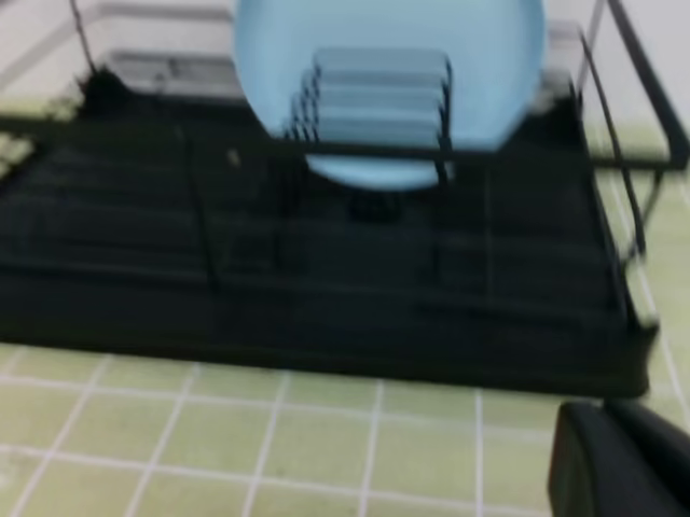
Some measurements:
From where this photo was taken, how far away is the spot at column 304, row 263 (m)? Round it.

0.41 meters

From where this photo was taken, how far away is the spot at column 128, row 407 (m)? Round it.

0.33 meters

From where this photo was taken, how far away is the spot at column 109, row 176 (m)? Round it.

0.49 meters

From where this photo was taken, how far away is the spot at column 190, row 435 (m)? Round it.

0.31 meters

